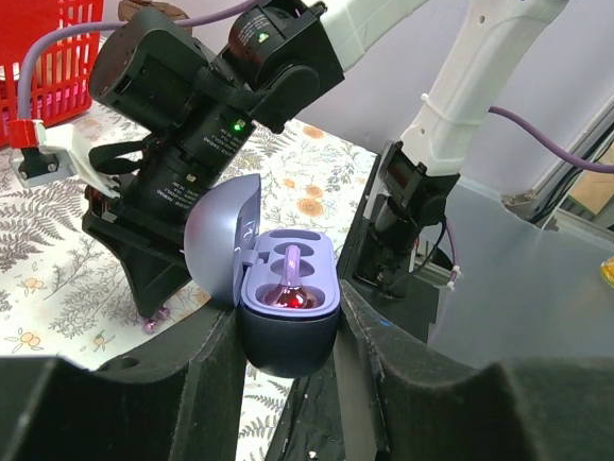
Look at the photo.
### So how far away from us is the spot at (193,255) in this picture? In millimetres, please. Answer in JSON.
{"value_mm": 103}

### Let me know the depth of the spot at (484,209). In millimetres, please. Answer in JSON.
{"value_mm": 753}

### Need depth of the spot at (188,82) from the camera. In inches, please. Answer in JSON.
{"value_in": 11.1}

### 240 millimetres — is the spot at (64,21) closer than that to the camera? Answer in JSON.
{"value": false}

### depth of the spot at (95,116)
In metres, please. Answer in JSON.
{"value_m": 0.606}

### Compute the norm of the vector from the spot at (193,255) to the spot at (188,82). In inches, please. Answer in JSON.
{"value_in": 8.4}

